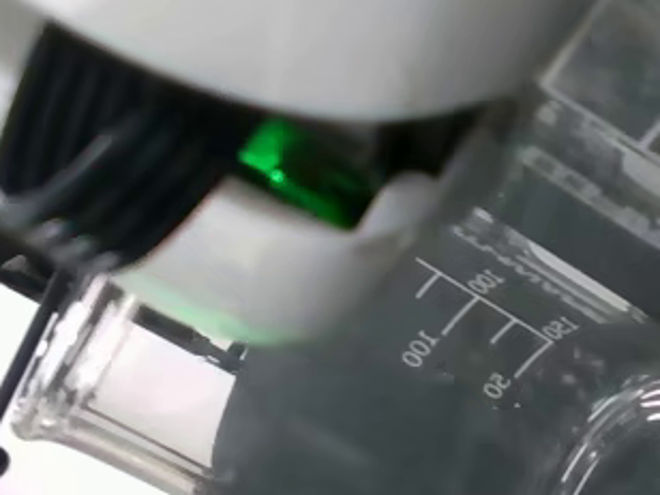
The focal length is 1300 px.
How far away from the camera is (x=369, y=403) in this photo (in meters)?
0.230

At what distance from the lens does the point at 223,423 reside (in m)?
0.216

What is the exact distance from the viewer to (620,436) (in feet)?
0.747

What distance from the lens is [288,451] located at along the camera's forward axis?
218 millimetres

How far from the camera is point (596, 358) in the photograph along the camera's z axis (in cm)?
23.0

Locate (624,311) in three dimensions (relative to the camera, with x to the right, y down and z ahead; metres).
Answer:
(0.052, 0.011, 0.226)

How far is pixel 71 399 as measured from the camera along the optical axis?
0.210 metres

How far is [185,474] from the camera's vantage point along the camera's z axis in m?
0.209

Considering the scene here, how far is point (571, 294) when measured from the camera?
0.227 m

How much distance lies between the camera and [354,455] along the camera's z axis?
0.732 feet
